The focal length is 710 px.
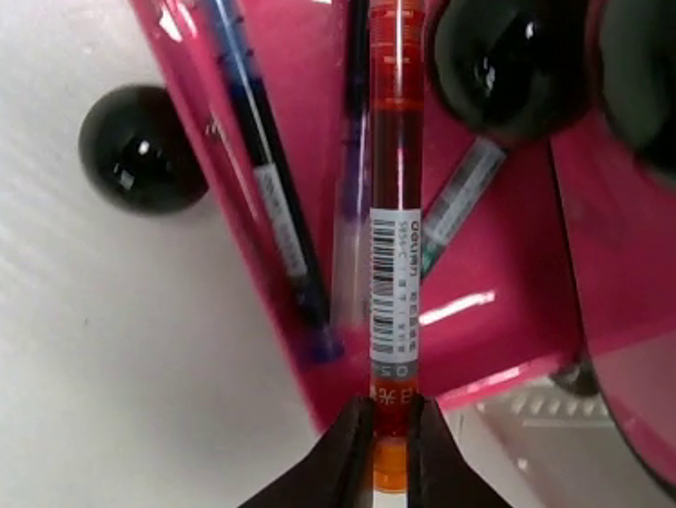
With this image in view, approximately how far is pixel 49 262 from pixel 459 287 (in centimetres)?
11.6

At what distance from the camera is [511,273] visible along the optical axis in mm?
210

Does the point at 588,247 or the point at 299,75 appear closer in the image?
the point at 588,247

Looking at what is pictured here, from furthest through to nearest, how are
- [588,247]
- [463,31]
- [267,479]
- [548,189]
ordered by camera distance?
[267,479]
[548,189]
[588,247]
[463,31]

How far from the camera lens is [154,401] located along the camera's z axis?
221mm

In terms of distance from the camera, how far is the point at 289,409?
0.23 meters

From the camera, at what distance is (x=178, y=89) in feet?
0.51

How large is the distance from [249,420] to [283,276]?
6.5cm

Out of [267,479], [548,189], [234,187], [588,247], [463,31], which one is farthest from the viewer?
[267,479]

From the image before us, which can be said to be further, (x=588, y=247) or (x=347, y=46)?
(x=347, y=46)

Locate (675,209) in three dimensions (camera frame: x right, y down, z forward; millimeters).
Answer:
(50, -7, 102)

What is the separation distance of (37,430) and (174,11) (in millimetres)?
127

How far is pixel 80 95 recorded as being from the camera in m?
0.20

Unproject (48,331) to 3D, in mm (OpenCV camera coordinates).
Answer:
(-82, 23, 212)

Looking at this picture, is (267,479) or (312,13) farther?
(267,479)

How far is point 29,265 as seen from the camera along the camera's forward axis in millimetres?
207

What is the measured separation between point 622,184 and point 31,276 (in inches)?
6.36

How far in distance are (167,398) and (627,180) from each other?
0.16 meters

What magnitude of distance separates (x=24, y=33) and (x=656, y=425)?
0.18m

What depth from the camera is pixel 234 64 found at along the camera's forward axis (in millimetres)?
184

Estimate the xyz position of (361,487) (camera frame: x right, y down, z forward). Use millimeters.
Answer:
(3, 33, 100)

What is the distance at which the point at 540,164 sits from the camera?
199 mm

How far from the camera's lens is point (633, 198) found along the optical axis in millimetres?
114
